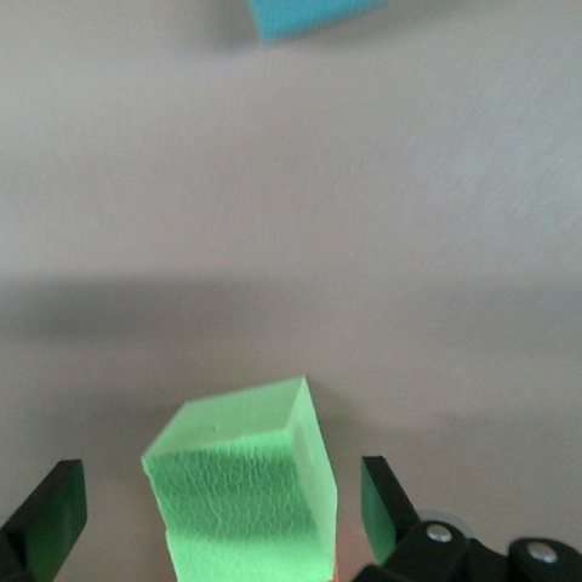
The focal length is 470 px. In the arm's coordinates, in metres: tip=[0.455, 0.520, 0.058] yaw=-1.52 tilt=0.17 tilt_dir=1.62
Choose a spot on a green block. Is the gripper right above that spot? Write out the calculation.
Green block: at (243, 486)
Going straight down, the gripper lands at: (224, 463)
Error right in the picture: about 0.009 m
Error up in the picture: about -0.003 m
Picture right, in the arm's axes = (cos(yaw), sin(yaw)) = (cos(-1.52), sin(-1.52)) = (0.051, -0.999)
Picture up, in the arm's axes = (-sin(yaw), cos(yaw)) = (0.999, 0.051)
Move = error right * picture right + error up * picture up = 0.009 * (0.051, -0.999) + (-0.003) * (0.999, 0.051) = (-0.003, -0.009) m
Target = tip + move = (0.455, 0.520) + (-0.003, -0.009) = (0.452, 0.511) m
Distance to move = sqrt((-0.003)^2 + (-0.009)^2) = 0.009 m
Lined up (within 0.02 m)? 0.009 < 0.02, so yes
